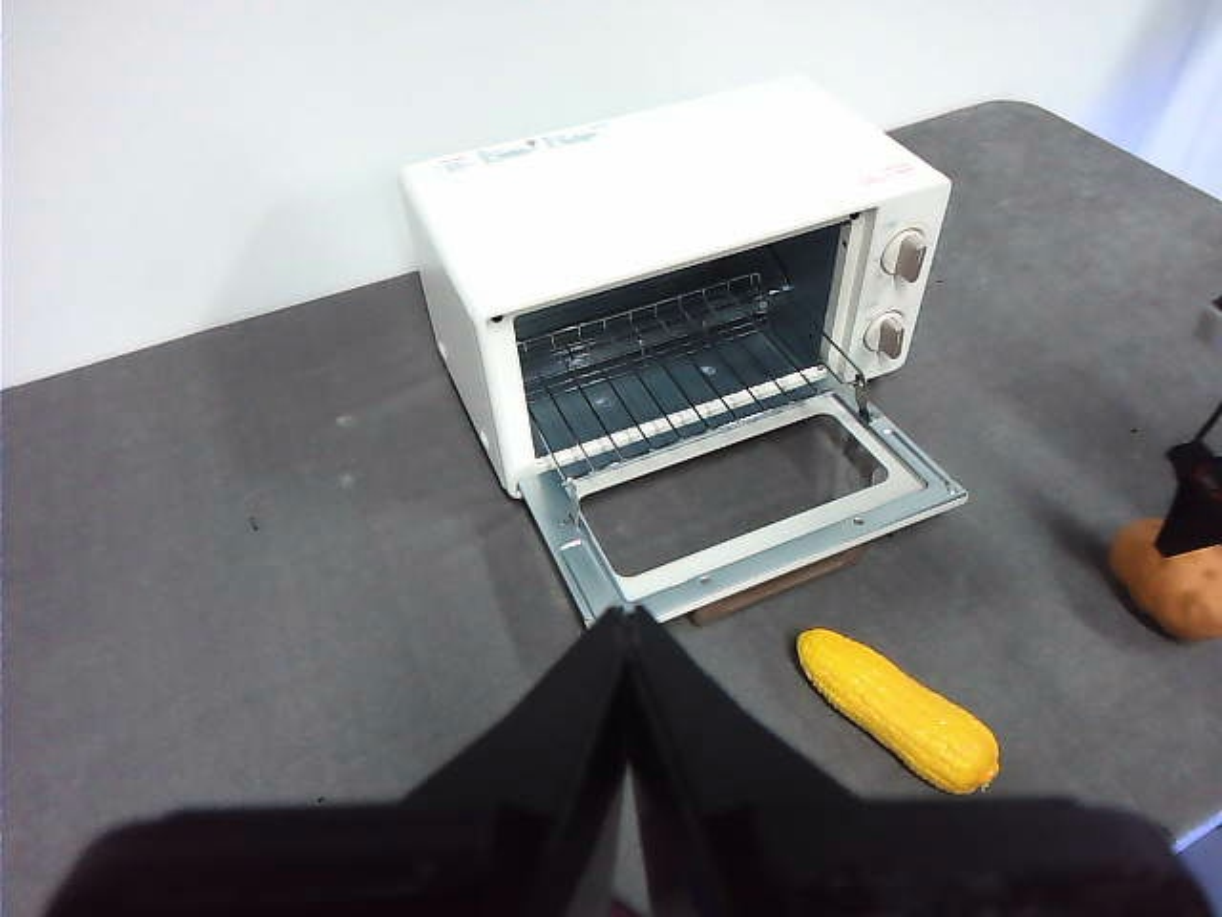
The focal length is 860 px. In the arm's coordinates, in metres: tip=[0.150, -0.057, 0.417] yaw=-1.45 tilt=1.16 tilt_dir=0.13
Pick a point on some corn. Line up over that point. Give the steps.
Corn: at (927, 730)
Going straight down, the gripper lands: below the picture
Gap right in the picture ≈ 0.164 m
Gap up in the picture ≈ 0.189 m
Picture right, in the arm's axes = (cos(yaw), sin(yaw)) = (cos(-1.45), sin(-1.45)) = (0.121, -0.993)
Picture up, in the arm's axes = (-sin(yaw), cos(yaw)) = (0.993, 0.121)
Move = gap right × picture right + gap up × picture up = 0.164 × (0.121, -0.993) + 0.189 × (0.993, 0.121) = (0.208, -0.140) m
Target = tip + move = (0.150, -0.057) + (0.208, -0.140) = (0.358, -0.197) m
Length of the move = √(0.208² + (-0.140)²) = 0.251 m
Lined up before the move (within 0.02 m)? 0.251 ≥ 0.02, so no
